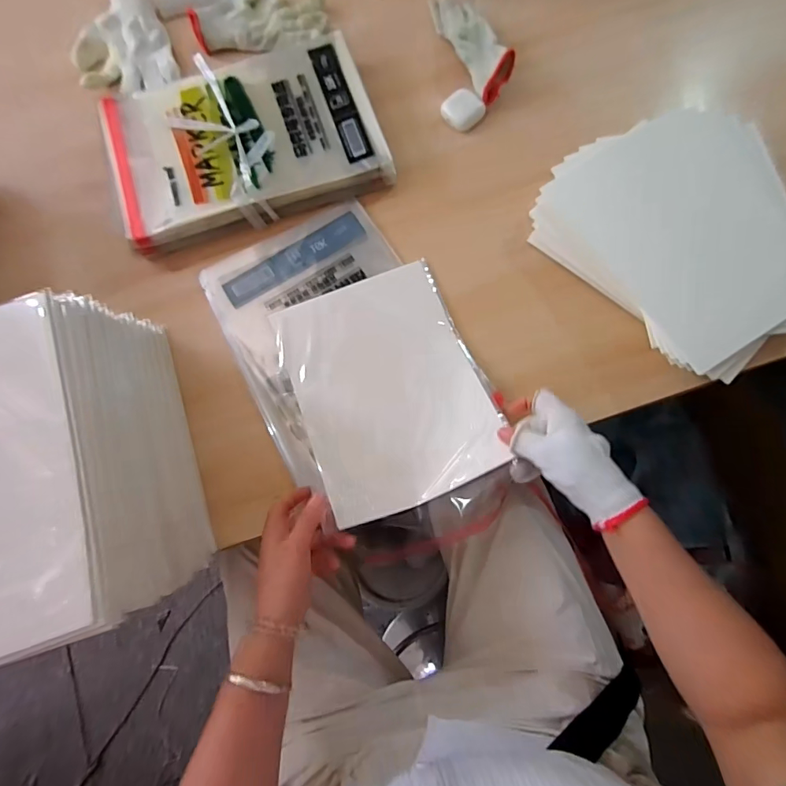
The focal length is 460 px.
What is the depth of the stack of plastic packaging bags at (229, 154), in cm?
58.0
